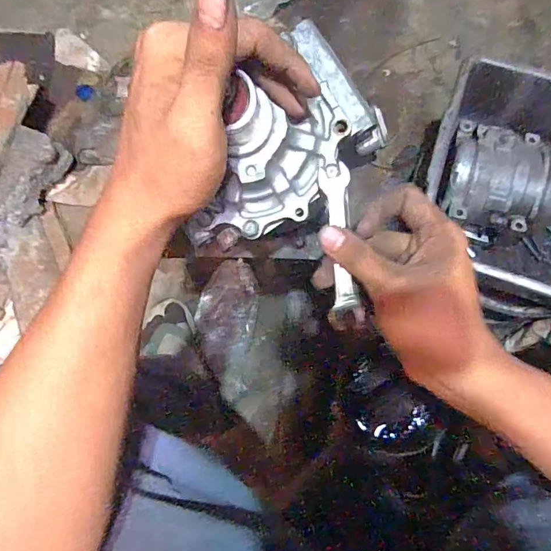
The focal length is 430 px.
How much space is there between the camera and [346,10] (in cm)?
92.2

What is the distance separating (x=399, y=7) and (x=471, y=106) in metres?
0.48

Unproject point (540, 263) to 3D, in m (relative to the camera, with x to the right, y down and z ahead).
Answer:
(0.413, -0.018, 0.624)

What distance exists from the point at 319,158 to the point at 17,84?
2.602ft

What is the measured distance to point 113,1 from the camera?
991 mm

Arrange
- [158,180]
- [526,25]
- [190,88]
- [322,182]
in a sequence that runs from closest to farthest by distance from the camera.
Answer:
[190,88]
[158,180]
[322,182]
[526,25]

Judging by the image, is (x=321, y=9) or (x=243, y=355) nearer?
(x=243, y=355)

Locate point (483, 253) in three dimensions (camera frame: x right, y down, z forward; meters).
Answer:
(0.334, -0.035, 0.656)

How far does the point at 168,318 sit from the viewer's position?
0.79 metres

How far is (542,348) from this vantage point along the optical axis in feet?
2.24

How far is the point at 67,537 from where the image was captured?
233 mm

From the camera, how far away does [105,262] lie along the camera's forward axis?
0.780 ft

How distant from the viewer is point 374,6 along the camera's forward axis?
92.6cm

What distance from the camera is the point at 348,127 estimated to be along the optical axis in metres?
0.29

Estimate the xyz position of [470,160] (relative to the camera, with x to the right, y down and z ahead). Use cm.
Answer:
(25.3, -14.8, 53.6)

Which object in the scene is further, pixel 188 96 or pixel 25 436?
pixel 25 436

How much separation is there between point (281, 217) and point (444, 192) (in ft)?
1.19

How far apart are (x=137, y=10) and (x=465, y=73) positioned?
73.0 cm

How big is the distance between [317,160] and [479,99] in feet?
1.39

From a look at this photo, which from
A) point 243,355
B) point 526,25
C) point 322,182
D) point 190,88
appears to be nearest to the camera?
point 190,88

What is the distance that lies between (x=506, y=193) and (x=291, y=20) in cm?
61.9

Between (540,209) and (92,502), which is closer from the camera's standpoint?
(92,502)

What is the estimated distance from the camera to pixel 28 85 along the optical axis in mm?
882
